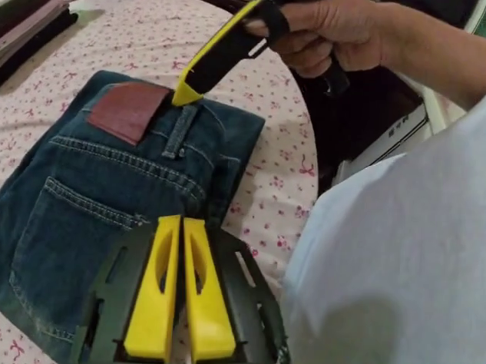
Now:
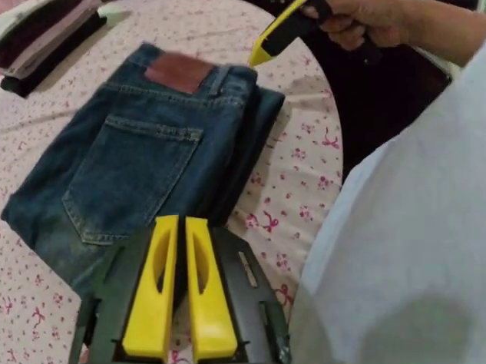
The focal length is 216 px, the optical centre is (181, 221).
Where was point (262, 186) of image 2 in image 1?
[242, 215]
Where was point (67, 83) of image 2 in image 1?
[31, 87]
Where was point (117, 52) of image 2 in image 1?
[87, 55]
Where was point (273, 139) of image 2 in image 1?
[253, 166]
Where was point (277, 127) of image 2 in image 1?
[257, 153]
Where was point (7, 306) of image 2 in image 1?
out of view
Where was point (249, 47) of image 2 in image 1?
hidden
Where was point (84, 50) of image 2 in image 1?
[51, 50]
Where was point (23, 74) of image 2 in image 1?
out of view
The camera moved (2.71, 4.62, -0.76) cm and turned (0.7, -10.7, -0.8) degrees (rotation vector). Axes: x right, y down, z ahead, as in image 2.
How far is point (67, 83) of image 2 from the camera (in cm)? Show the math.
Match in image 1: (31, 87)
Lens distortion: too large to triangulate
Depth ≈ 48.1 cm
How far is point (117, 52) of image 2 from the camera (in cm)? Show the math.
Match in image 1: (87, 55)
Lens distortion: too large to triangulate
Depth ≈ 46.7 cm
